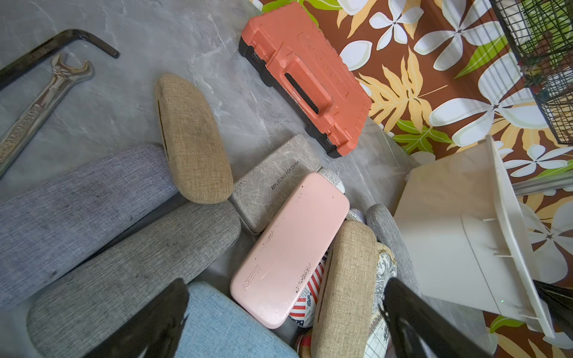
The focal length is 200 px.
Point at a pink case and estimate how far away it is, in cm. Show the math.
Location: (269, 280)
Endpoints: (264, 231), (316, 266)
Span in the image = √((316 − 264)² + (266 − 231)²) = 63 px
Actual span ≈ 7.0 cm
Distance = focal length × actual span / span in the image = 200 × 7.0 / 63 = 22.2 cm
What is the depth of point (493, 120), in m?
0.538
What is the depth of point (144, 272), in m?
0.162
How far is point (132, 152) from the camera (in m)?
0.187
